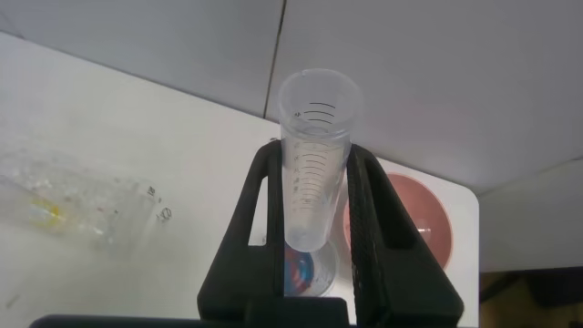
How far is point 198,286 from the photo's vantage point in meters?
0.37

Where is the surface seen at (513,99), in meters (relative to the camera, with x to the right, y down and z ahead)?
(0.242, -0.073, 0.316)

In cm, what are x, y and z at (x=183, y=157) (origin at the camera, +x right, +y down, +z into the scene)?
(-15.5, -1.5, 43.3)

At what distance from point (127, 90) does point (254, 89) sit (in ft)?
0.67

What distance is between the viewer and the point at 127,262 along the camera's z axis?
36.9cm

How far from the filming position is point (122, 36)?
0.40 m

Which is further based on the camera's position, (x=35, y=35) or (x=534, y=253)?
(x=534, y=253)

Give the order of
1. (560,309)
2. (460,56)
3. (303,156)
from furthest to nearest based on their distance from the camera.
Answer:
(560,309) → (460,56) → (303,156)

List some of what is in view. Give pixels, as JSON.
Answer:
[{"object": "tube", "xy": [319, 109]}, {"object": "beaker", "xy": [305, 273]}]

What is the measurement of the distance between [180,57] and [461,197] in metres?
0.48

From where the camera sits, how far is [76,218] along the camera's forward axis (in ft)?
1.24

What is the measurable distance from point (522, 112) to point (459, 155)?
112 mm

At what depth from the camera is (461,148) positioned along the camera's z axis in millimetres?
416

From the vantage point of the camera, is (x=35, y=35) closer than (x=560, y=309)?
Yes

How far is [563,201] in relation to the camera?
1.505 ft

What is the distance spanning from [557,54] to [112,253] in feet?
1.70

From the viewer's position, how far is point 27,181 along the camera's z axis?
1.247 feet

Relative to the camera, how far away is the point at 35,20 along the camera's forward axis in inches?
16.30
